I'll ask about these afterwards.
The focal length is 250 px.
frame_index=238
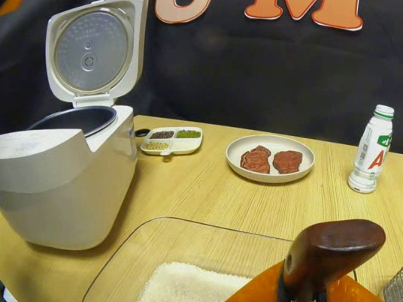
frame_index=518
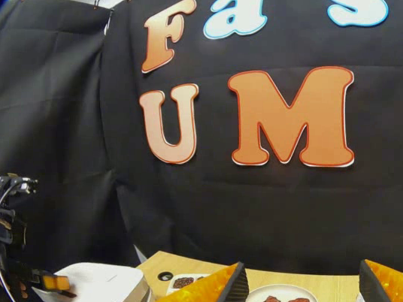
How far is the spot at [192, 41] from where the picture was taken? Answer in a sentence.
From the lens, the spot at [192, 41] is about 77.5 cm away.

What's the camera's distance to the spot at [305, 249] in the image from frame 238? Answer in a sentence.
The spot at [305, 249] in the image from frame 238 has a depth from the camera of 7.1 cm.

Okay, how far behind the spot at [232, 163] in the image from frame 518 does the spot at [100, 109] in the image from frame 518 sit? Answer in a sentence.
The distance from the camera to the spot at [100, 109] in the image from frame 518 exceeds that to the spot at [232, 163] in the image from frame 518 by 35.4 cm.

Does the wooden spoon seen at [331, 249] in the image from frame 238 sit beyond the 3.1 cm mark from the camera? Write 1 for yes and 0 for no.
1

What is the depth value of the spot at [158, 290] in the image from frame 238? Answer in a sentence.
Measured from the camera, the spot at [158, 290] in the image from frame 238 is 23.2 cm away.

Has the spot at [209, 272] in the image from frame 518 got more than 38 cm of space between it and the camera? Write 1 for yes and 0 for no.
1

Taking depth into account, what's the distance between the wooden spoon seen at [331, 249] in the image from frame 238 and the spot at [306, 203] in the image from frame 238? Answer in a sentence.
Measured in 3D, the distance from the wooden spoon seen at [331, 249] in the image from frame 238 to the spot at [306, 203] in the image from frame 238 is 36.4 cm.

